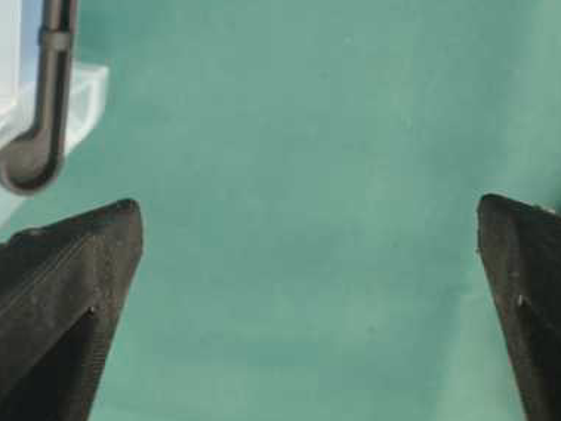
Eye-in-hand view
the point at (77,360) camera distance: 13 centimeters
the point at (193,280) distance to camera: 42 centimeters
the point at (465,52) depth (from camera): 37 centimeters
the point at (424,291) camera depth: 41 centimeters
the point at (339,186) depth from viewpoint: 40 centimeters
